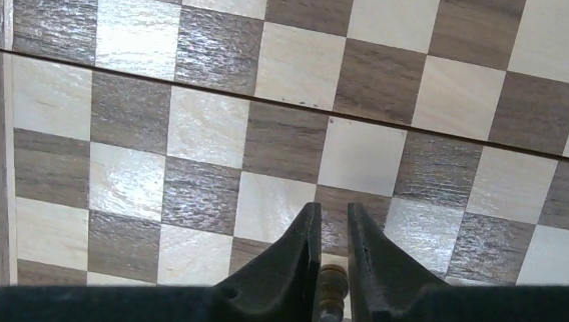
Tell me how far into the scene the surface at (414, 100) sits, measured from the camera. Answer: 0.161 m
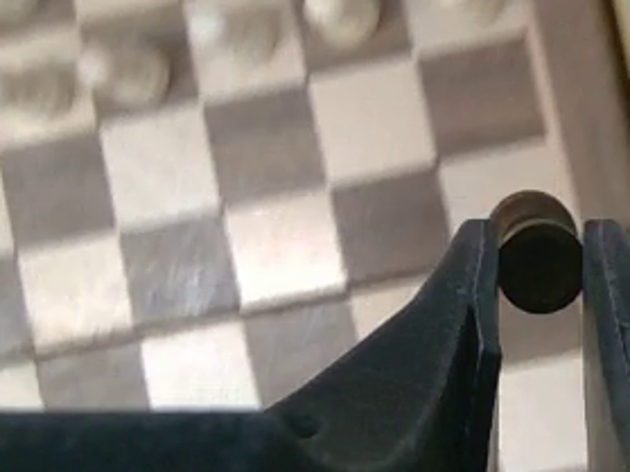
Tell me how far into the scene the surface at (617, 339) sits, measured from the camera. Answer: 0.093 m
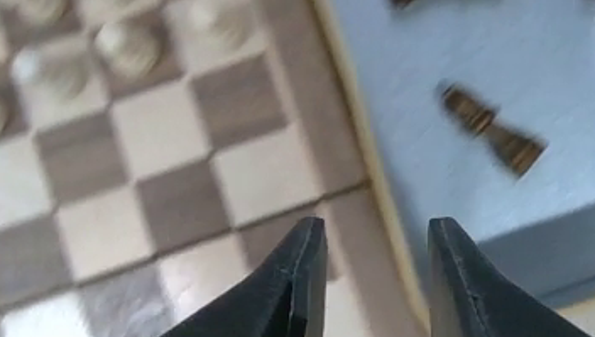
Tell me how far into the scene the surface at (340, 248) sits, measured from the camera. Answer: 0.262 m
